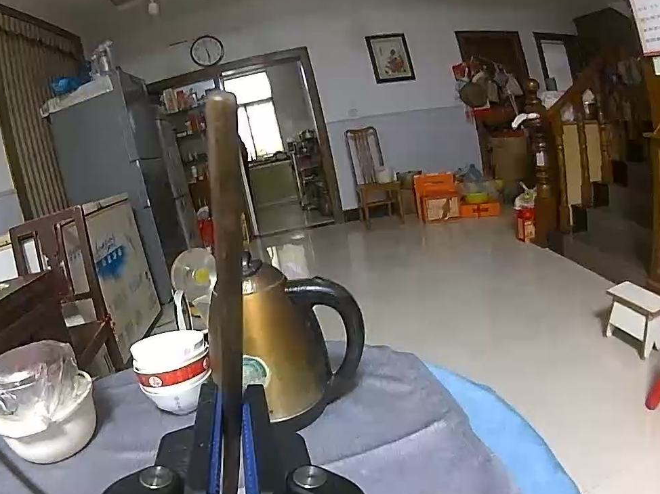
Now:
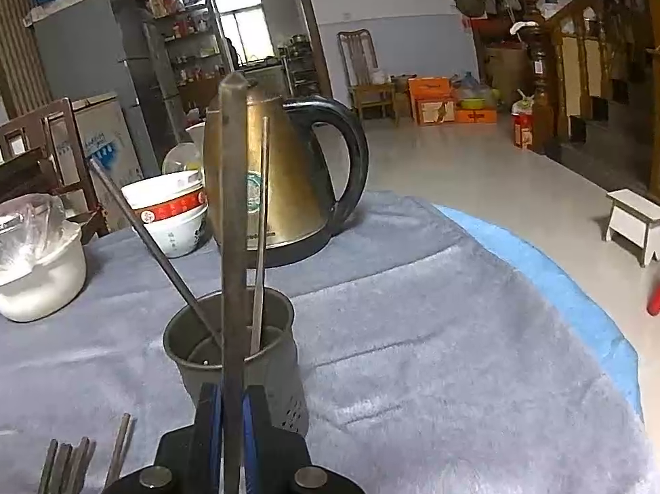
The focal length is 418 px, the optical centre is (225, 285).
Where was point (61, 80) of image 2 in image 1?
[74, 177]
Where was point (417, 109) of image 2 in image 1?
[422, 206]
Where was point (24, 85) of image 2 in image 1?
[38, 180]
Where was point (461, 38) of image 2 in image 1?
[465, 130]
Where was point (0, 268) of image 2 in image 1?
[16, 419]
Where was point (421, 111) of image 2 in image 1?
[426, 208]
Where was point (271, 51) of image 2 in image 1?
[280, 145]
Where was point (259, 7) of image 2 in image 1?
[269, 100]
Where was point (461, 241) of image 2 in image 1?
[446, 415]
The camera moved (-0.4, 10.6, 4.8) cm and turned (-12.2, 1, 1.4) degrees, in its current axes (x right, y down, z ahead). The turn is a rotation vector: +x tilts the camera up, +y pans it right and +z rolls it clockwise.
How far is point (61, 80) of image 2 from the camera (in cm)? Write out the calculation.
Match in image 1: (74, 177)
Lens distortion: too large to triangulate
Depth by eye ≈ 257.6 cm
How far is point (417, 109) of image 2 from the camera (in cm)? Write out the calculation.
Match in image 1: (422, 206)
Lens distortion: too large to triangulate
Depth by eye ≈ 343.7 cm
